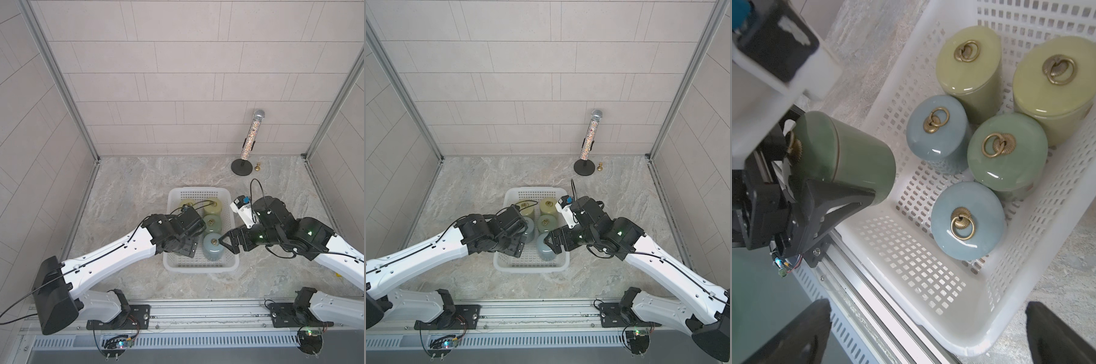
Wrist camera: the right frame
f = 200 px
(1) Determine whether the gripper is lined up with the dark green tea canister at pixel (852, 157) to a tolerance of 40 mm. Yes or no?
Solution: No.
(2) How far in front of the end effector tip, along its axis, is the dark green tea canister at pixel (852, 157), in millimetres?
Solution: Roughly 119 mm ahead of the tips.
